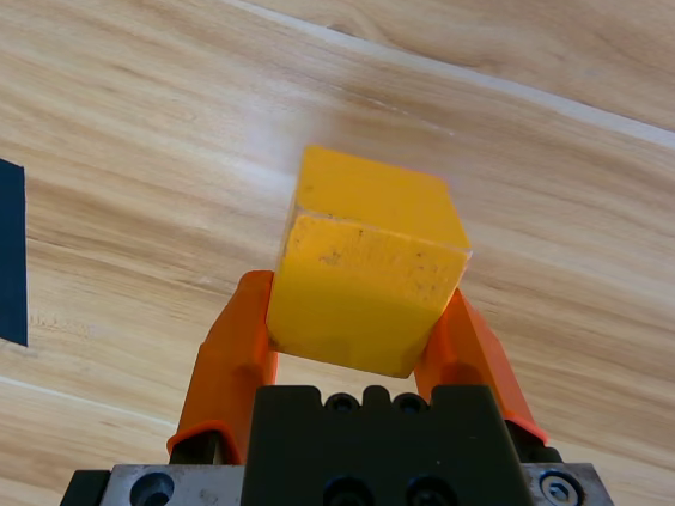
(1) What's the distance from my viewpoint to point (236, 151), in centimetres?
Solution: 18.8
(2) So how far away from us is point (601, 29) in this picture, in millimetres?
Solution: 161
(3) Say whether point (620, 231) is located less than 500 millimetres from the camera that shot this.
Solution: Yes.
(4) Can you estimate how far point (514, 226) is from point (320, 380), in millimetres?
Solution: 119
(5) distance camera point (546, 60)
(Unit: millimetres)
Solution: 167
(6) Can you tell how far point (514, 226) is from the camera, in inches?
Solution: 7.7
